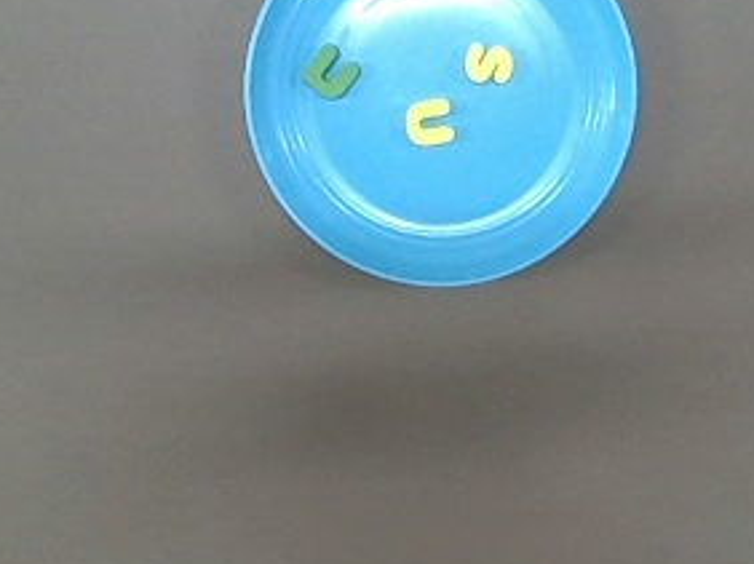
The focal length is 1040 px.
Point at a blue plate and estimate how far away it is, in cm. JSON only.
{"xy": [445, 89], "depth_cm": 54.0}
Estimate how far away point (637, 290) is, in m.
0.57
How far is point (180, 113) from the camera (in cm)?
54.9
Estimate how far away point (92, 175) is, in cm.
55.6
